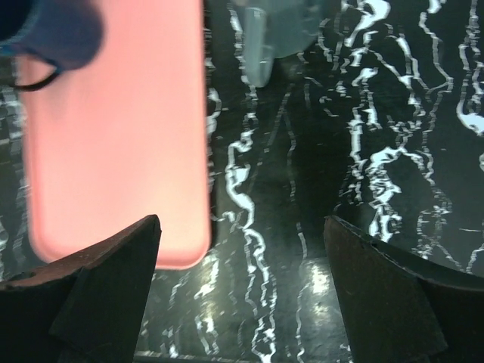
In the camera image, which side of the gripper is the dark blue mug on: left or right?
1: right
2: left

2

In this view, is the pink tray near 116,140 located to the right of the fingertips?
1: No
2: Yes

1

